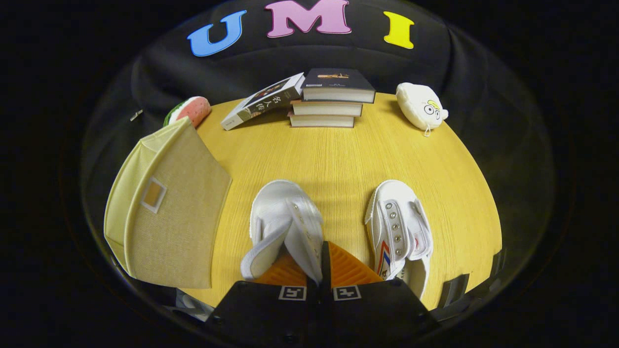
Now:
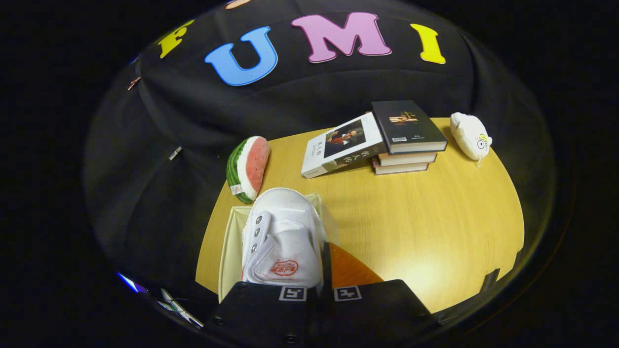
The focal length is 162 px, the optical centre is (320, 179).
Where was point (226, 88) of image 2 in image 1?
[192, 58]
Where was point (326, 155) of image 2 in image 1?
[245, 105]
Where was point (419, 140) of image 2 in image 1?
[337, 87]
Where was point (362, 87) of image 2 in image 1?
[312, 59]
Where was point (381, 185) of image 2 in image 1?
[292, 137]
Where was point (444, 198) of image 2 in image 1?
[370, 156]
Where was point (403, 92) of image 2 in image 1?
[356, 68]
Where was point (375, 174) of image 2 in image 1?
[291, 126]
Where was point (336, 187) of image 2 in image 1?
[246, 138]
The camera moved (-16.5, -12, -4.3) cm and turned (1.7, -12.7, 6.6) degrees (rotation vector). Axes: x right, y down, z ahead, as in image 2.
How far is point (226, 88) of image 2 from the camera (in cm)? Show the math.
Same point in image 1: (192, 58)
Lens distortion: too large to triangulate
Depth: about 51.5 cm
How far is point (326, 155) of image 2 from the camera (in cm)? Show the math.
Same point in image 1: (245, 105)
Lens distortion: too large to triangulate
Depth: about 46.8 cm
